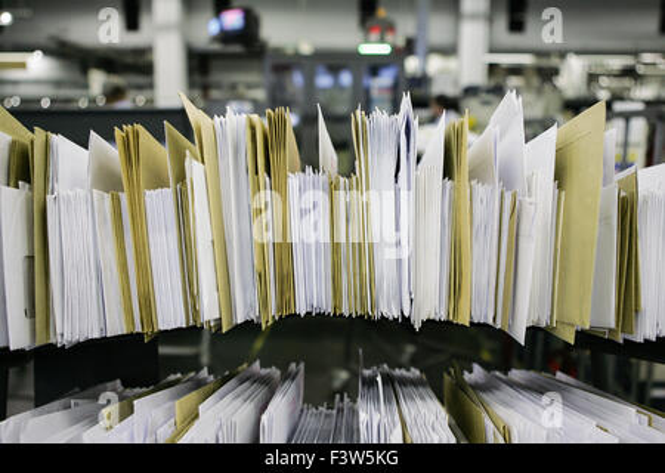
Input: Guess how far the yellow envelope near (213, 203) is from the lens. Give it in cm. Format: JSON
Output: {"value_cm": 55.9}
